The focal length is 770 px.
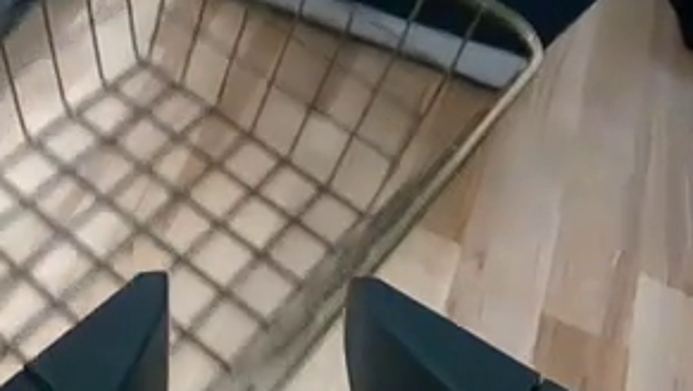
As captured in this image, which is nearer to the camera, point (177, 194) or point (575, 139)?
point (177, 194)

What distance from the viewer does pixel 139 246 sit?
1.182 feet

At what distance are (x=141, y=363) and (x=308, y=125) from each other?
368 mm

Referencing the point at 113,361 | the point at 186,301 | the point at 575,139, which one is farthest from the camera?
the point at 575,139

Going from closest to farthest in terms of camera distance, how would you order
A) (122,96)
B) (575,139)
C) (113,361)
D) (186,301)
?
(113,361), (186,301), (122,96), (575,139)

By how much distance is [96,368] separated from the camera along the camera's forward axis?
2.89 inches

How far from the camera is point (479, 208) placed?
43.6 centimetres

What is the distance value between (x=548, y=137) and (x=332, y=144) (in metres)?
0.136

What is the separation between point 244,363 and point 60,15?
24.1cm

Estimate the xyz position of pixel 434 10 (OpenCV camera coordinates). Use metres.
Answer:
(0.047, -0.103, 0.447)

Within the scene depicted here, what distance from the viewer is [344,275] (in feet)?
1.258

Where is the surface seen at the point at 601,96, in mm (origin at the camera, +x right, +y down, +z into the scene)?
(157, -62, 525)

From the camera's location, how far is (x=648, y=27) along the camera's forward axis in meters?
0.589

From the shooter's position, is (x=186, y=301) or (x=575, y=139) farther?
(x=575, y=139)

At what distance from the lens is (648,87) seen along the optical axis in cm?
54.4

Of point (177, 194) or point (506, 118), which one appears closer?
point (177, 194)

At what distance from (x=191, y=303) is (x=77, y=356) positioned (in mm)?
280

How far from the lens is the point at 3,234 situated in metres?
0.342

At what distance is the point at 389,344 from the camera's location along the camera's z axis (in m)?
0.091

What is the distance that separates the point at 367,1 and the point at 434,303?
17.8 centimetres

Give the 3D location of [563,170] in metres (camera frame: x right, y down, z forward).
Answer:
(0.120, -0.014, 0.472)

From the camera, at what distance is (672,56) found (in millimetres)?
575
